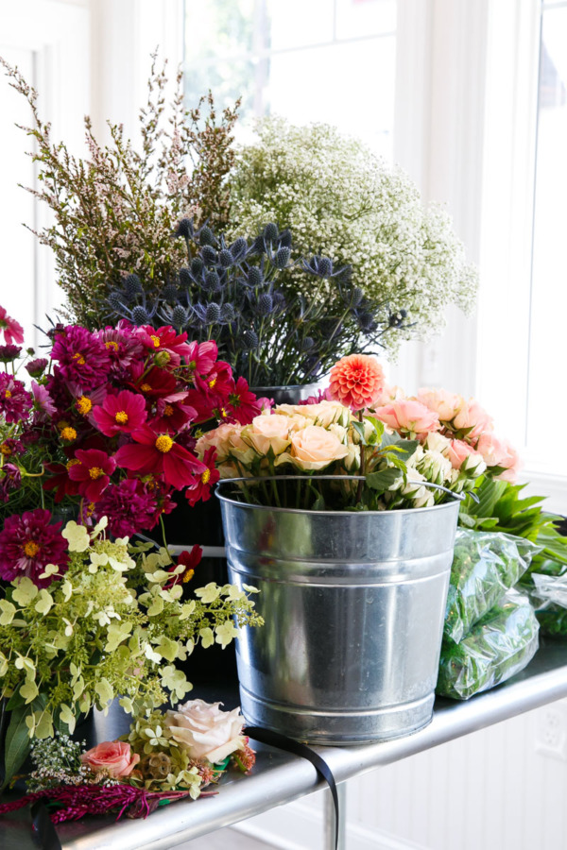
Is the galvanized metal bucket's width under 1.6 ft?
Yes
how far away is the floral arrangement @ (360, 446) from the camera in this shot
5.5 ft
What size is the metal bucket handle along its longest edge?
1.0 ft
The metal bucket handle — depth?
5.4 ft
The bouquet of flowers @ (257, 306) is how far from the galvanized metal bucket @ (339, 617)?
1.6 ft
How far away from the viewer does the galvanized metal bucket sit?
5.2 ft
Quick one: depth of the baby's breath flowers @ (355, 222)?
6.8 ft
